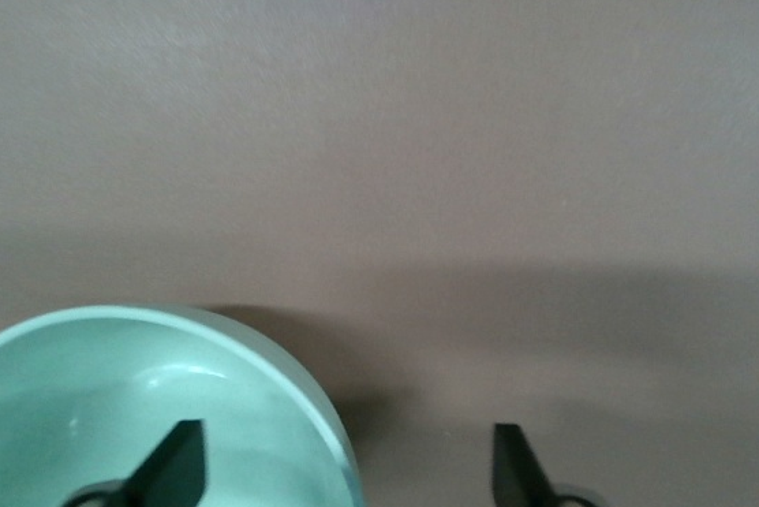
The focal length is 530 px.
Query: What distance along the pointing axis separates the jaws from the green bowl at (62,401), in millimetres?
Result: 18 millimetres
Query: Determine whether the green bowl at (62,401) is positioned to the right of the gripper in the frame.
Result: no
